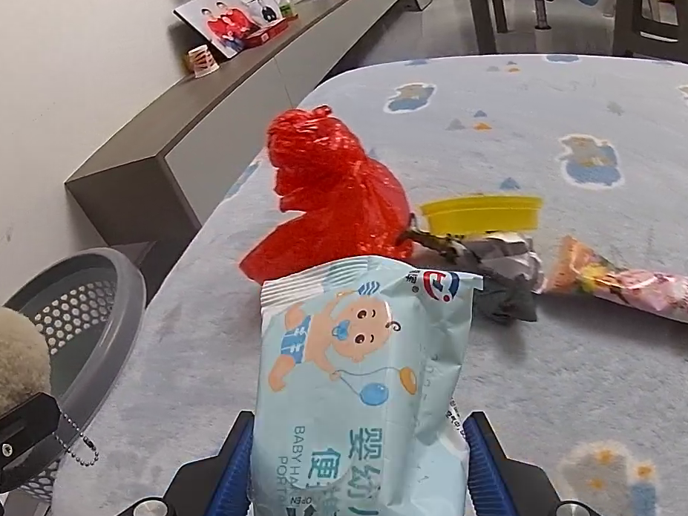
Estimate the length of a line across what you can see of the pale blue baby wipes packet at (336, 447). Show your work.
Real size ≈ 5.2 cm
Opposite edges: (252, 450), (465, 443)
Apparent size = √((465 − 252)² + (450 − 443)²) = 213 px
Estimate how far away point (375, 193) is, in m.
0.290
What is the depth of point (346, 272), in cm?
12.5
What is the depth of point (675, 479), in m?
0.167
